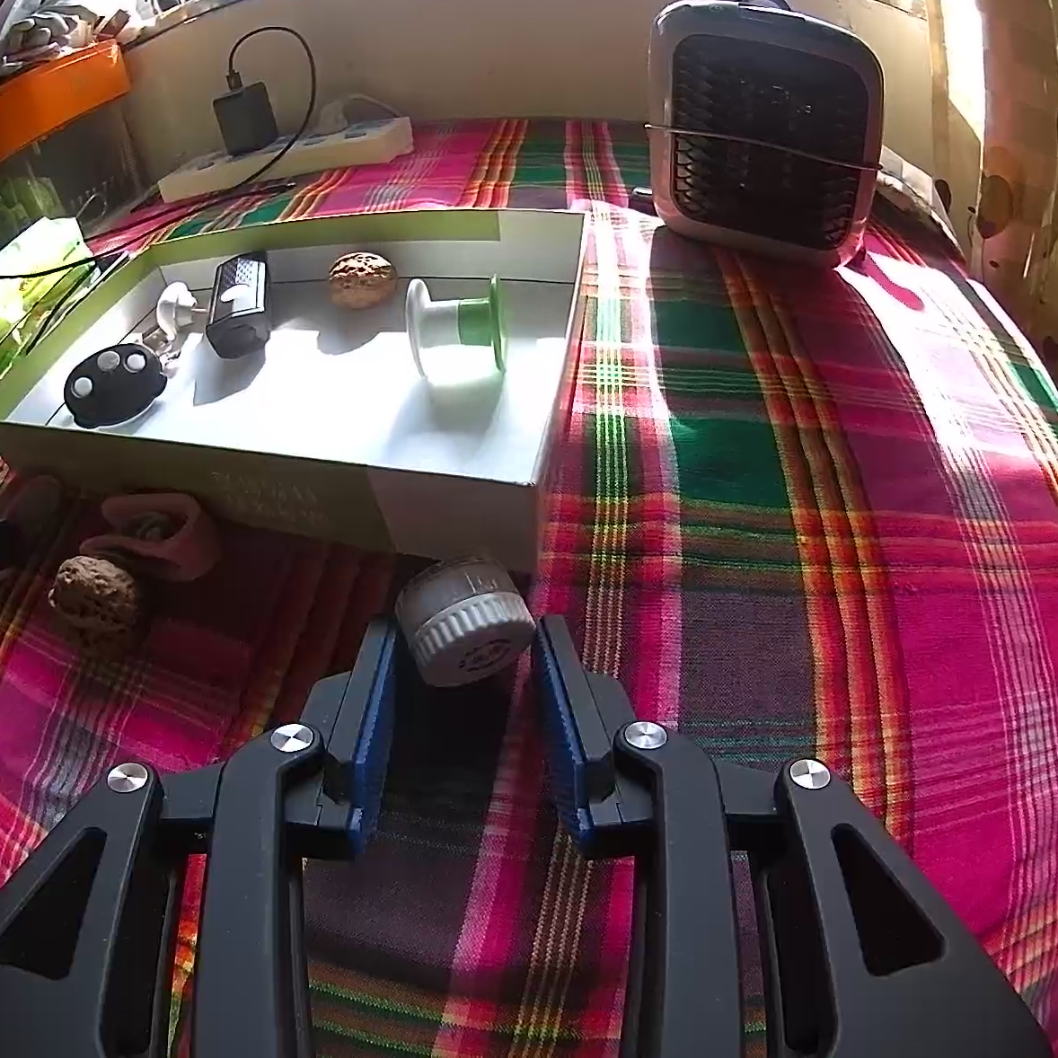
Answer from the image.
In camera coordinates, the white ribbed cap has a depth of 11 centimeters.
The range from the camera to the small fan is 18 centimeters.
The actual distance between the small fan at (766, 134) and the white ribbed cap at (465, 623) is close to 25 centimeters.
